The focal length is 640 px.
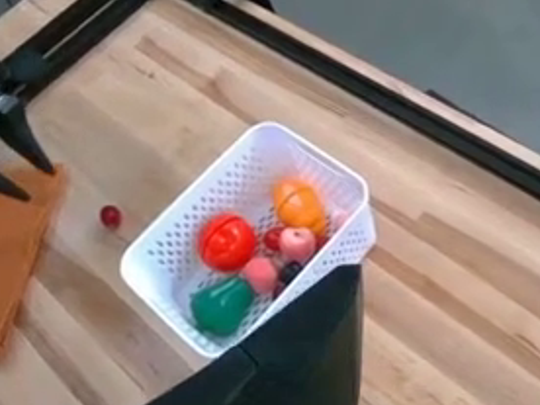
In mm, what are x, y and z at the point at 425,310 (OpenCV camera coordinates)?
(140, 97, 558)

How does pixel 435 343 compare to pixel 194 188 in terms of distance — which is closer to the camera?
pixel 435 343

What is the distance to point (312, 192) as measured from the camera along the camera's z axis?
631 mm

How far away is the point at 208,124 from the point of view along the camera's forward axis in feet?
2.480

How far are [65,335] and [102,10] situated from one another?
1.498 ft

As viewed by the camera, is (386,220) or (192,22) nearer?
(386,220)

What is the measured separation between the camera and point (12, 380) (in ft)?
2.196

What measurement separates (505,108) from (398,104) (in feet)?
3.682

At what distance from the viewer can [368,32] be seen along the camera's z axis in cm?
196.1

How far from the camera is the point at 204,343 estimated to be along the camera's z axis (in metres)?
0.570

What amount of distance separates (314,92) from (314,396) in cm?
67.5

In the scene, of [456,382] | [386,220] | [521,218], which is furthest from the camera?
[386,220]

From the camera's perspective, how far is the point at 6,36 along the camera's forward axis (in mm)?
955

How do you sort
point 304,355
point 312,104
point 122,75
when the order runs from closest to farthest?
point 304,355 → point 312,104 → point 122,75

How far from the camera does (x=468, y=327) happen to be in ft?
1.761

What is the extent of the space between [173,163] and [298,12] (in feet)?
4.897

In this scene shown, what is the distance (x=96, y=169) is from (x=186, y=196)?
8.25 inches

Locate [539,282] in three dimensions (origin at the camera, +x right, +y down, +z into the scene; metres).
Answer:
(0.238, 0.072, 0.533)

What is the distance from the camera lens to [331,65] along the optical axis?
73.2cm

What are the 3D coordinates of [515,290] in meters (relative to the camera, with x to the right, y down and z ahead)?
(0.218, 0.079, 0.538)

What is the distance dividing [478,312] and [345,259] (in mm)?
128

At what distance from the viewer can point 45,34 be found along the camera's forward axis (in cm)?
91.5
